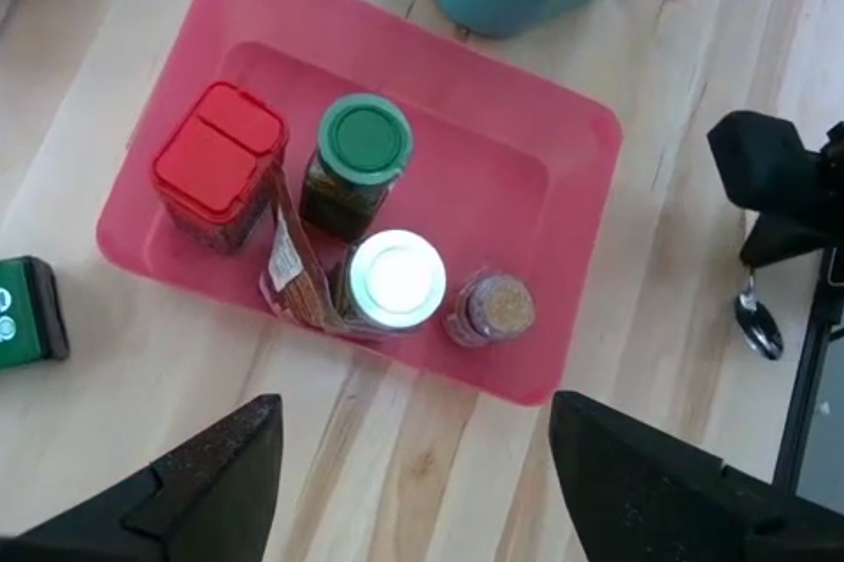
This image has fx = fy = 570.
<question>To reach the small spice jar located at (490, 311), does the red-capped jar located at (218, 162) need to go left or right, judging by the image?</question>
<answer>right</answer>
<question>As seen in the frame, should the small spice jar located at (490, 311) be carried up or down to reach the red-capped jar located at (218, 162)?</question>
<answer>up</answer>
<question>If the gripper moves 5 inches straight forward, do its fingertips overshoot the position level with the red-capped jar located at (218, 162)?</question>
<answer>no</answer>
